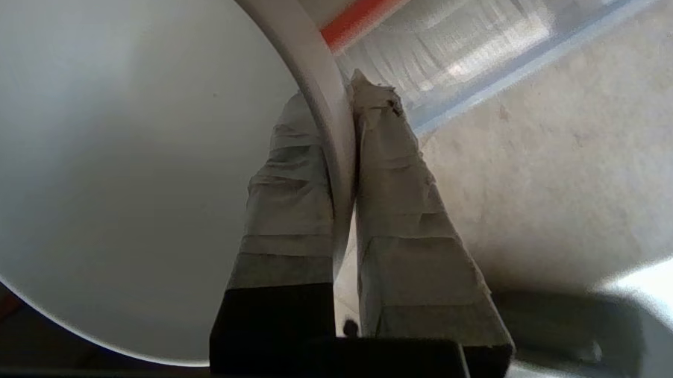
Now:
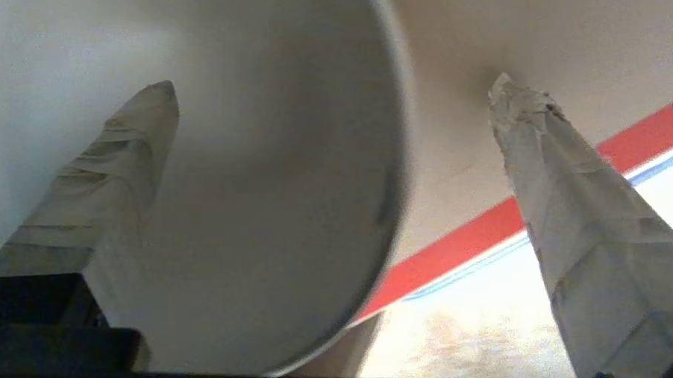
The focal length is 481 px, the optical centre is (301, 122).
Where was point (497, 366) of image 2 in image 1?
[495, 223]
